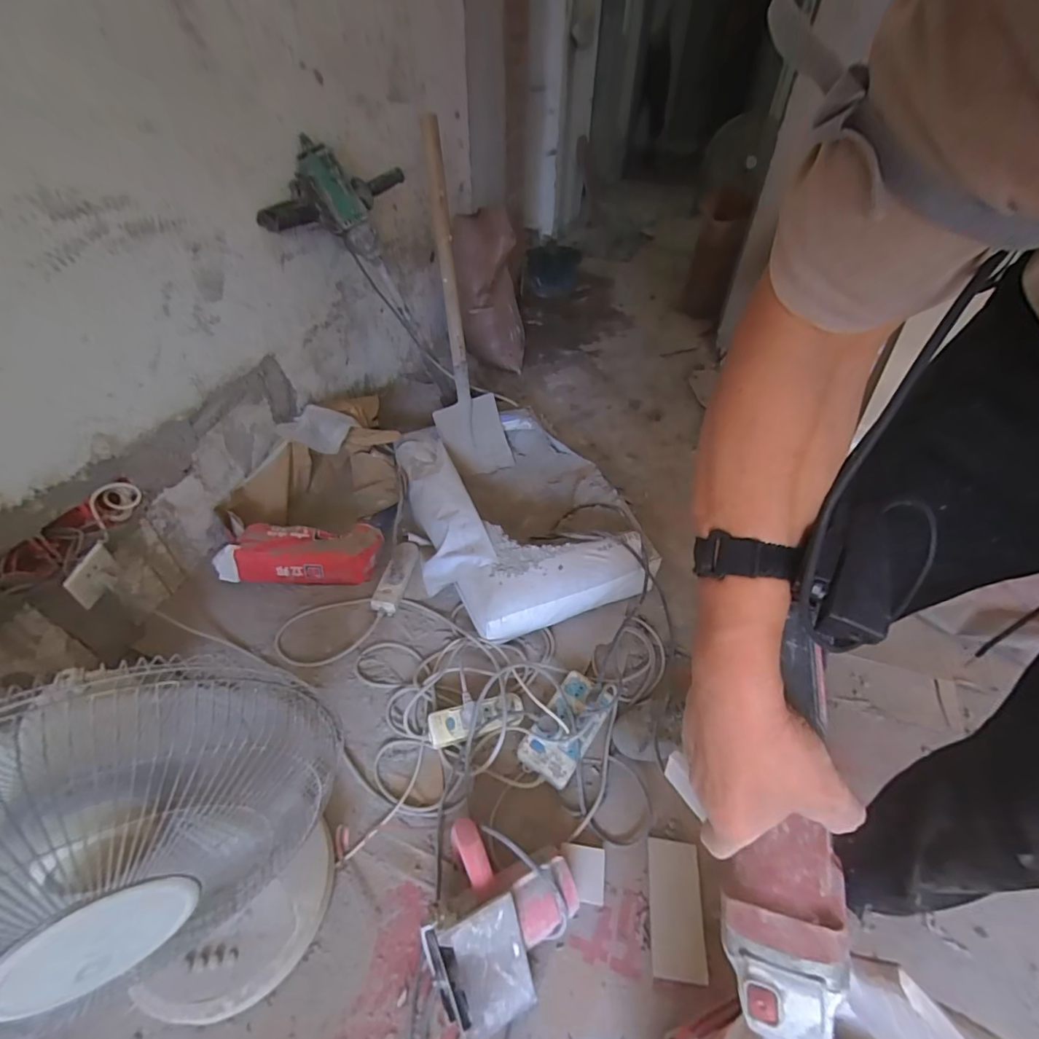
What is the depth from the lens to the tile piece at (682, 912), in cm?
71.0
